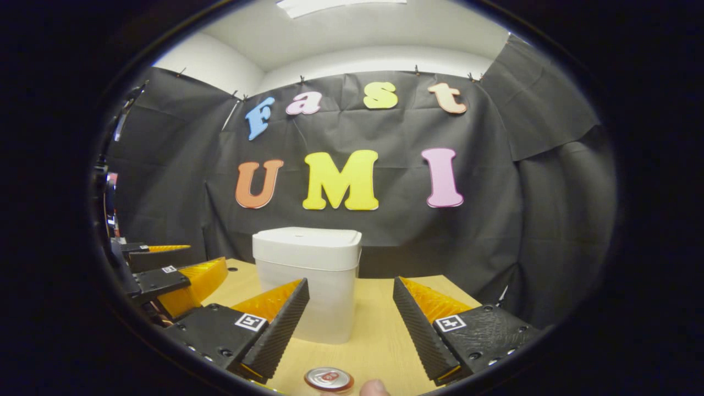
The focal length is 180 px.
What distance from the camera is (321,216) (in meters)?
0.781

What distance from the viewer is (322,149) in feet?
2.710

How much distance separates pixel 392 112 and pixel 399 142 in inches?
8.34

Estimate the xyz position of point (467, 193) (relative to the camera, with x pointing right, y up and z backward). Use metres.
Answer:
(0.486, 0.050, -0.648)

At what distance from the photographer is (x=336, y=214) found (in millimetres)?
770

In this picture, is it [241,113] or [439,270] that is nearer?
[439,270]

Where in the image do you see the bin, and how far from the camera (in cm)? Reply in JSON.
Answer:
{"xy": [313, 292], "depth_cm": 26.5}

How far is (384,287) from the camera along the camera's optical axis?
0.622 meters

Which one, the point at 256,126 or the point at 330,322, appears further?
the point at 256,126

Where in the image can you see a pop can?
(329, 379)

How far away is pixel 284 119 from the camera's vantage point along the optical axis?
90.3 centimetres

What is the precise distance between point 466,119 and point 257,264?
103.2cm

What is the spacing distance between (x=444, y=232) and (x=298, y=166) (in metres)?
0.772

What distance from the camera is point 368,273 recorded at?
723 mm

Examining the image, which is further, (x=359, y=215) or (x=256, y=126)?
(x=256, y=126)

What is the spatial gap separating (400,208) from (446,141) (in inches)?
16.78

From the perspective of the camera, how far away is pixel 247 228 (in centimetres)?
80.5

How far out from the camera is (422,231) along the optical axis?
685 mm

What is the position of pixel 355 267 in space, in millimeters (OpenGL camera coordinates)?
(0, -124, -285)
